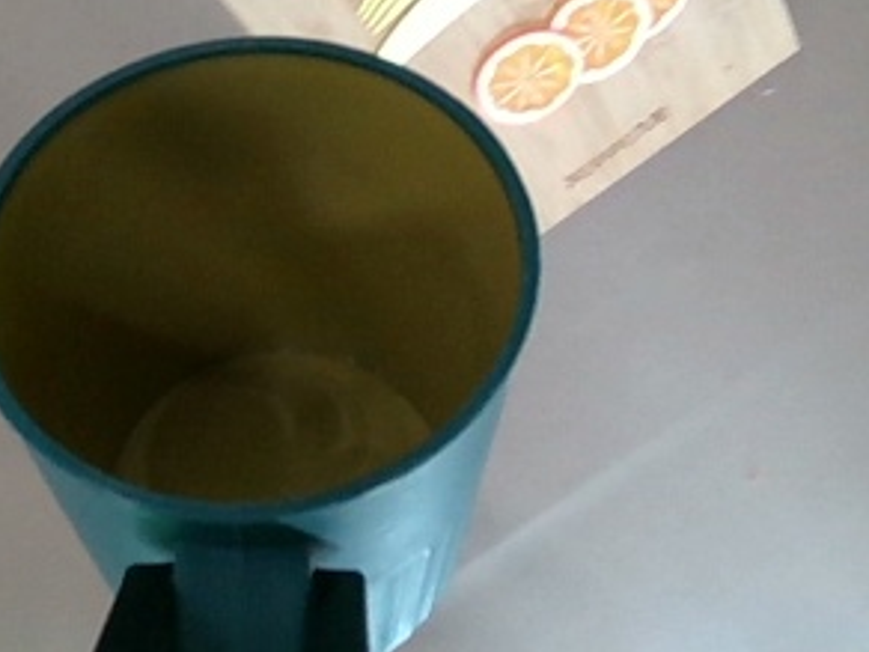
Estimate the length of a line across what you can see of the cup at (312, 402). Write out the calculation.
Physical size ~ 10.2 cm
Edges: (143, 61), (421, 622)
Apparent size = sqrt((421 - 143)**2 + (622 - 61)**2) = 626 px
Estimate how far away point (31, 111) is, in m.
0.55
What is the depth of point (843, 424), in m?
0.96
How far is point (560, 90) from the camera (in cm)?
61.4
